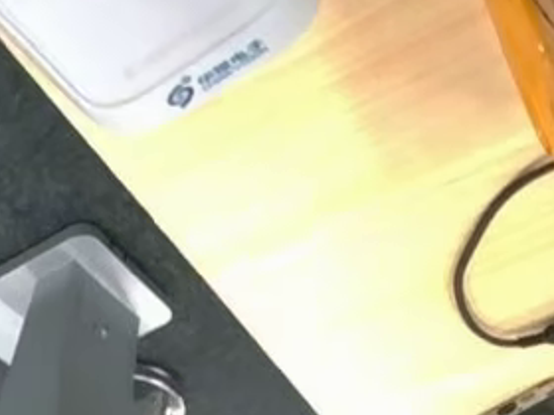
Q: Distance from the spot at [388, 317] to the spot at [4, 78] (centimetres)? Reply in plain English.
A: A straight line from the spot at [4, 78] to the spot at [388, 317] would be 83.2 centimetres long.
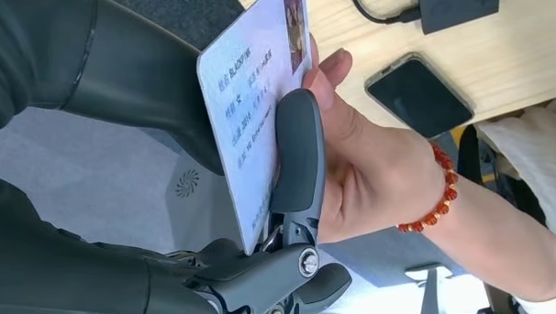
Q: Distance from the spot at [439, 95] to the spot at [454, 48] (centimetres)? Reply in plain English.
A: A straight line from the spot at [454, 48] to the spot at [439, 95] would be 6.2 centimetres long.
